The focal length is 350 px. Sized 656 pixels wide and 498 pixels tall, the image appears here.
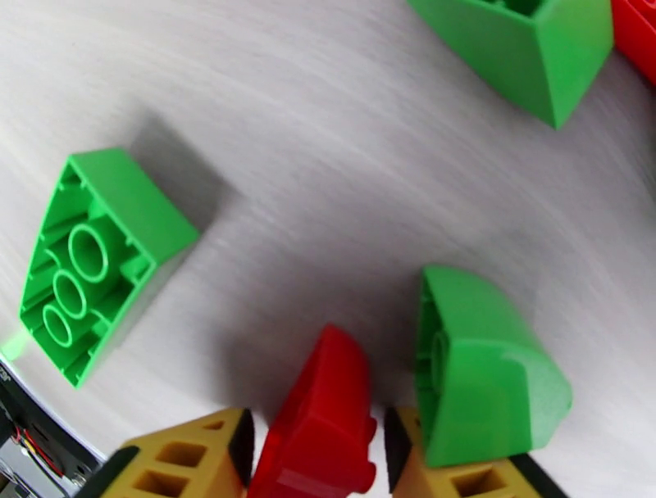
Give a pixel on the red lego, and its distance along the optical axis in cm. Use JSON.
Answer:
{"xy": [321, 401], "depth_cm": 5.6}

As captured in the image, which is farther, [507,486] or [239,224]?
[239,224]

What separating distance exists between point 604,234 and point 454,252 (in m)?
0.045

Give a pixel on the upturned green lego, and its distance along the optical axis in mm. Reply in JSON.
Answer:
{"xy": [90, 262], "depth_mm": 65}

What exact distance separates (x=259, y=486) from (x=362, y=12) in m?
0.106

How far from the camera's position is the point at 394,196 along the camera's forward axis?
0.071 metres

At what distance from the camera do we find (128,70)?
67 mm

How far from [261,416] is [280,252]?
0.180 ft

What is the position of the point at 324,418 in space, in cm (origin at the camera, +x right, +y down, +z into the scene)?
(0.0, 2.8, 5.3)

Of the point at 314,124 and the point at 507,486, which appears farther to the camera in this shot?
the point at 314,124

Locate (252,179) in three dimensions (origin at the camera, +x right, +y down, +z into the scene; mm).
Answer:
(-16, -16, 73)

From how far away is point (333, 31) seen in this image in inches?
2.39

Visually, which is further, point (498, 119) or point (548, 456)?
point (548, 456)

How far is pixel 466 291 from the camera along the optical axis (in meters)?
0.062

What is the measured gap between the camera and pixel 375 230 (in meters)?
0.074

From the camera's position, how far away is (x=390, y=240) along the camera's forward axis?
7.4cm

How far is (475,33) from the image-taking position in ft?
0.146

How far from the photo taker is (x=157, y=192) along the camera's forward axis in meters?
0.072

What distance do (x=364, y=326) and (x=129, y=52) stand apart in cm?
9.3
